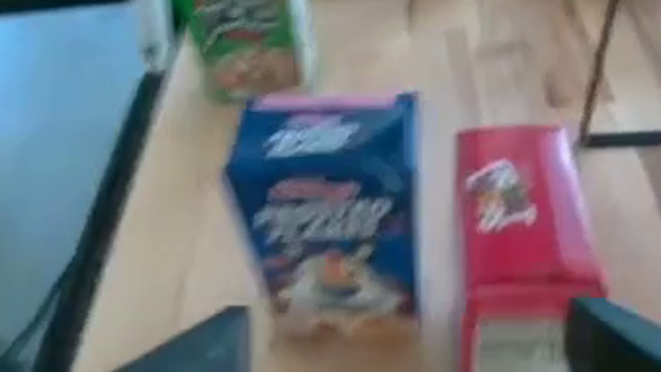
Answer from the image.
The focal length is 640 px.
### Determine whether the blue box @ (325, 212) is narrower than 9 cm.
Yes

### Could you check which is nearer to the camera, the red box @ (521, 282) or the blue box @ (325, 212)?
The red box

